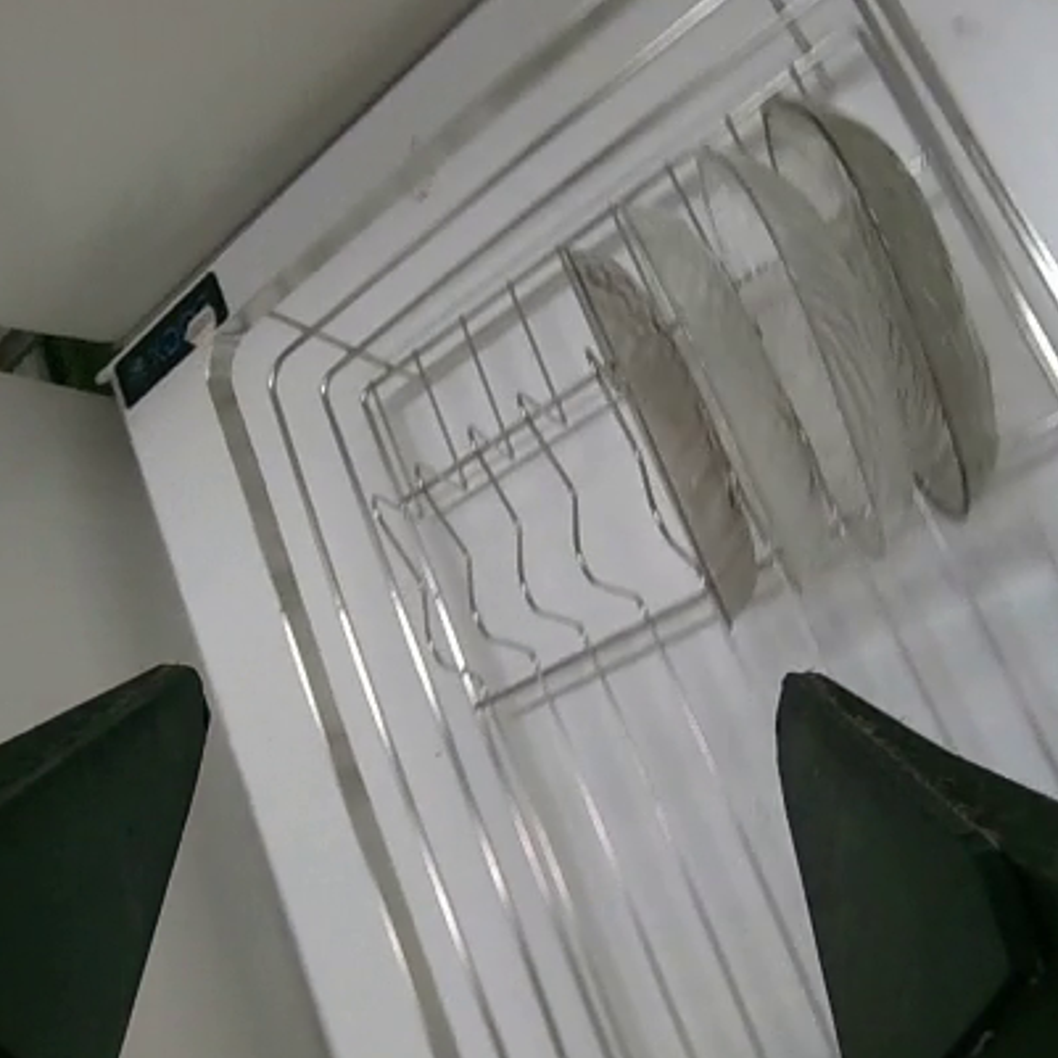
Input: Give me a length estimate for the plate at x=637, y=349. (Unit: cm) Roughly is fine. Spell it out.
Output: Twelve centimetres.
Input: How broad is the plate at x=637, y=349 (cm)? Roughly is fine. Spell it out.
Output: Two centimetres.
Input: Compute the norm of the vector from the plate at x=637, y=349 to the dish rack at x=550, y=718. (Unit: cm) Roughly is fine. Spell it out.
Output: Twenty-three centimetres.
